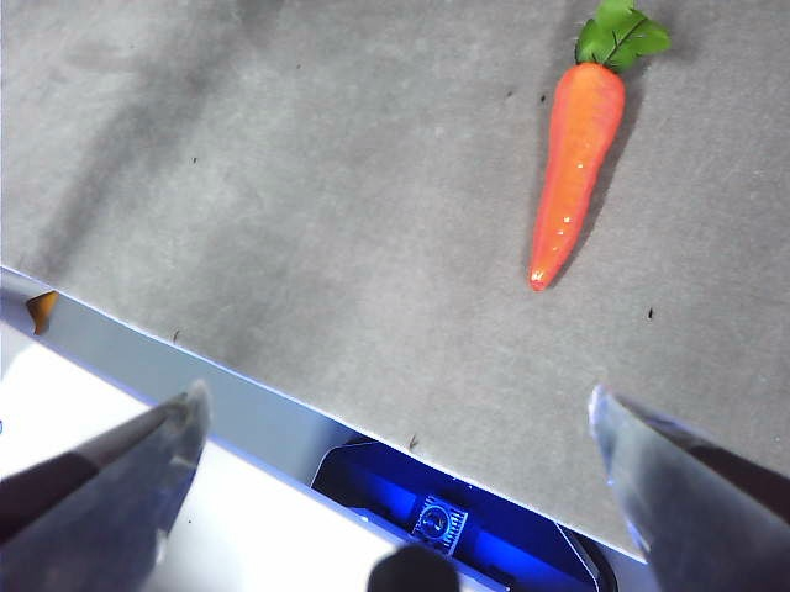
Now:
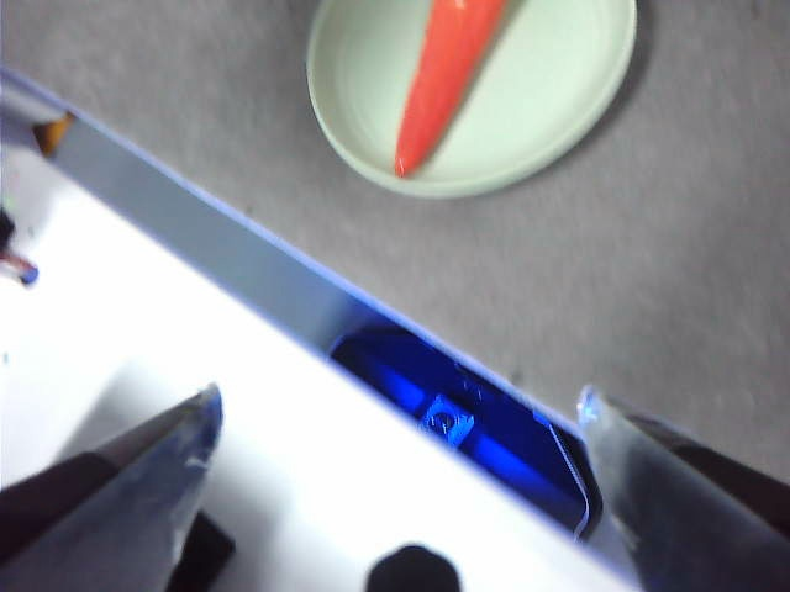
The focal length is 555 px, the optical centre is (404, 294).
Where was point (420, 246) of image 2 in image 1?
[324, 341]
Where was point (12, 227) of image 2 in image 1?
out of view
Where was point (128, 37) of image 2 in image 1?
[74, 211]
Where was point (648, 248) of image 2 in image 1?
[505, 308]
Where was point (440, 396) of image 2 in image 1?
[431, 496]
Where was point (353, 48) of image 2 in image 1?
[254, 189]
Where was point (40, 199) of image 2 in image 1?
[4, 360]
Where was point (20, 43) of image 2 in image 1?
out of view
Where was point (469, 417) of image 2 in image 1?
[465, 513]
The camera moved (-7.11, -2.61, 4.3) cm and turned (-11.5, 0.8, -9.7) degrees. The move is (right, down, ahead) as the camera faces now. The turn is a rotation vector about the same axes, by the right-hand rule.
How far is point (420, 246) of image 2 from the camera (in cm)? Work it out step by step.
Same point in image 1: (324, 341)
Lens distortion: small
With the camera's turn undone = (324, 341) rotated by (11.5, -0.8, 9.7) degrees = (318, 215)
Shift in x = 318 - 420 = -102 px
Pixels from centre = 318 - 404 = -86 px
Depth = (focal length * move right - pixels from centre * move ahead) / shift = (555 * (-7.11) - (-86) * 4.3) / (-102) = (-3946.05 - (-369.8)) / (-102) = -3576.25 / (-102) = 35.1 cm
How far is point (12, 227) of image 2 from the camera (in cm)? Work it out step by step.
Same point in image 1: out of view, so can't triangulate
Depth by eye ≈ 45.7 cm
